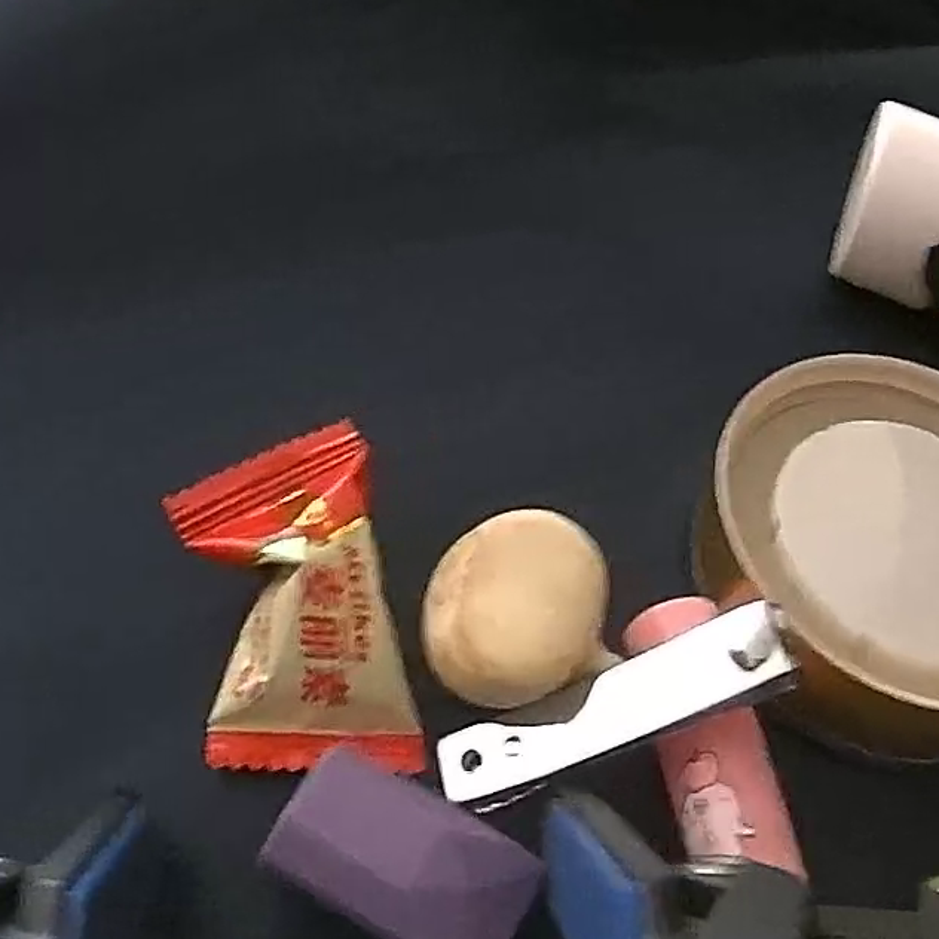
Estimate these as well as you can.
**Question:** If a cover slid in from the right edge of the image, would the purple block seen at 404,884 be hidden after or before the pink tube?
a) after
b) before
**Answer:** a)

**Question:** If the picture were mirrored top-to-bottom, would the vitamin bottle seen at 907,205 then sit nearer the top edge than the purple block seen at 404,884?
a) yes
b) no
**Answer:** b)

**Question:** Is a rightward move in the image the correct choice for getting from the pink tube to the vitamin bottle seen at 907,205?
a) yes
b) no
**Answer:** a)

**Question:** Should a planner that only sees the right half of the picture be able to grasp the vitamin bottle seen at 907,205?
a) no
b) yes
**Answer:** b)

